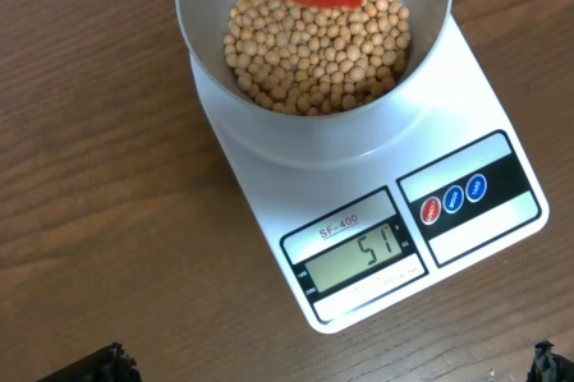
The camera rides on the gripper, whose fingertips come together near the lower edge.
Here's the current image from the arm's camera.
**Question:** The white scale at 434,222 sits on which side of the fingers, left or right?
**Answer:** right

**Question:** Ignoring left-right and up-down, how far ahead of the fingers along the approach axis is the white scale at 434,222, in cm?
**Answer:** 14.0 cm

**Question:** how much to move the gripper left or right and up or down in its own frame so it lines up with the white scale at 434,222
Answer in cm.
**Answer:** right: 5.6 cm; down: 2.6 cm

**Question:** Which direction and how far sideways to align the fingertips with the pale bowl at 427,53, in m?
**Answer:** right: 0.040 m

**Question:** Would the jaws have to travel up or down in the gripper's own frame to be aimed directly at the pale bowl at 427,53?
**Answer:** up

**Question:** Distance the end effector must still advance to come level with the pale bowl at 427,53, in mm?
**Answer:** 123 mm

